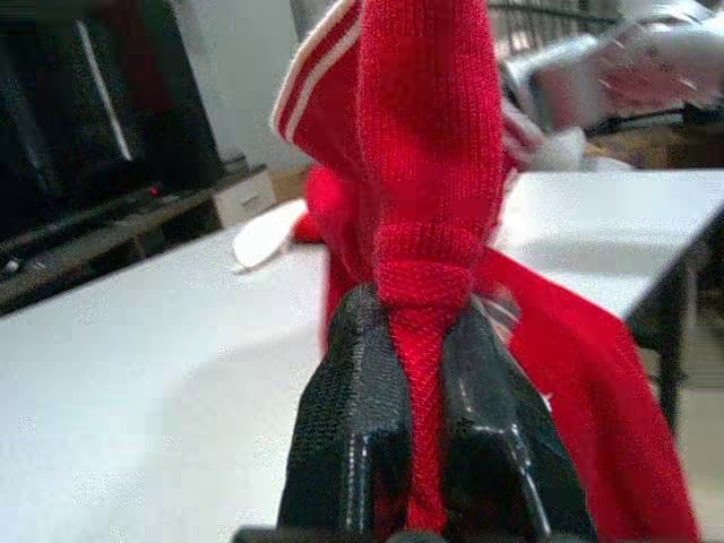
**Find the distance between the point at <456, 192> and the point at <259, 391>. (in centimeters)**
Measured point to point, the point at <456, 192> and the point at <259, 391> are 32.7 centimeters apart.

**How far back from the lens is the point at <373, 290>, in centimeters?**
The camera sees the point at <373, 290> at a depth of 7.5 centimeters.

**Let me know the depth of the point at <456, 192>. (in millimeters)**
The z-distance from the camera to the point at <456, 192> is 71 millimeters.

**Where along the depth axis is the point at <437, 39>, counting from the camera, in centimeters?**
The distance between the lens and the point at <437, 39> is 6.6 centimeters.

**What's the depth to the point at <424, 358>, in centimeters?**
In camera coordinates, the point at <424, 358> has a depth of 6.7 centimeters.

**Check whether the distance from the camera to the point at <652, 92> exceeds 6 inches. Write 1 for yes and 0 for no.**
1

